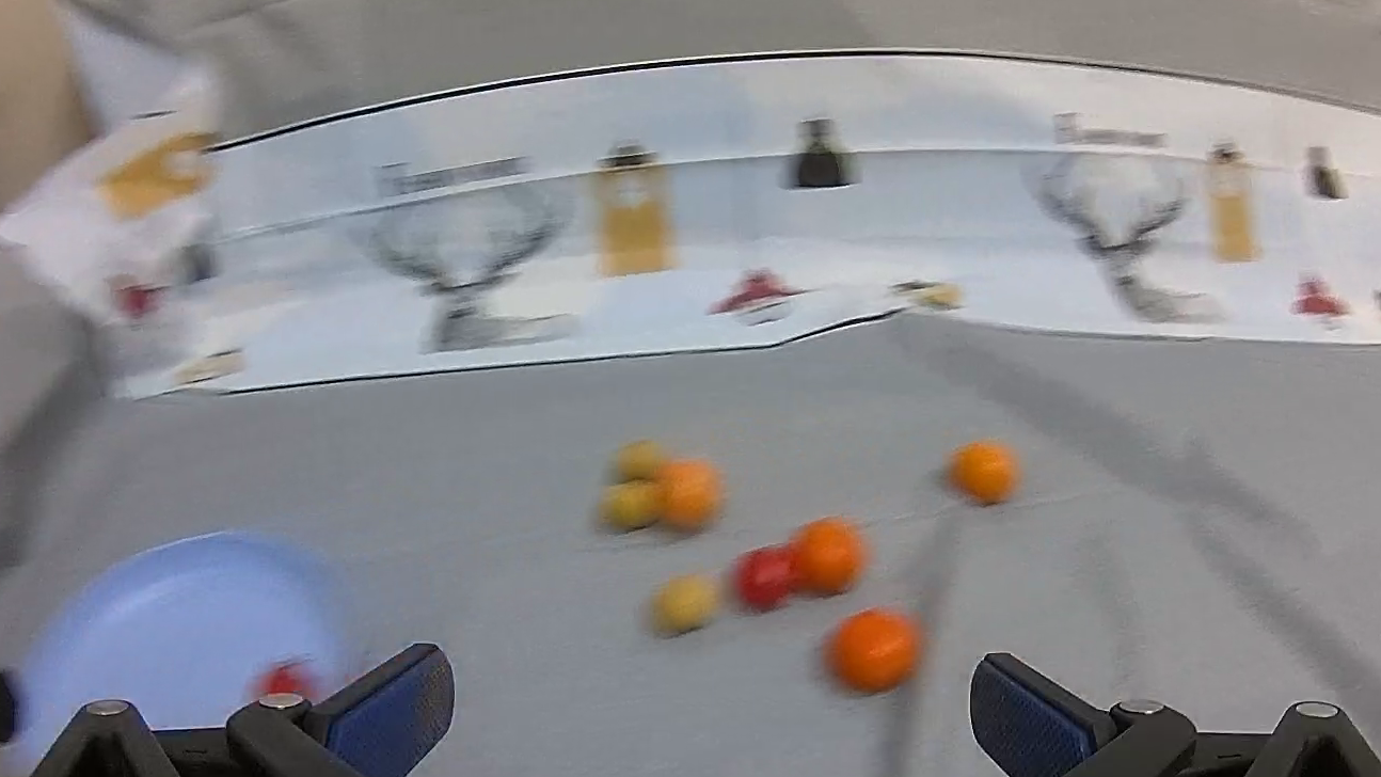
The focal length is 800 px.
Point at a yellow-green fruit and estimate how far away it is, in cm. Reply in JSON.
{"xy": [687, 601], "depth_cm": 37.4}
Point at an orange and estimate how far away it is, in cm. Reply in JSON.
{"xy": [871, 649], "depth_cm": 33.8}
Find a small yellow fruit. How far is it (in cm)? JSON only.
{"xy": [634, 461], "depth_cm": 46.5}
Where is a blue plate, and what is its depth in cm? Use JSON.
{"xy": [177, 630], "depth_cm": 35.3}
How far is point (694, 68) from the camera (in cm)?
61.8
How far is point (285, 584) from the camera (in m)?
0.377
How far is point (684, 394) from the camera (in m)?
0.545
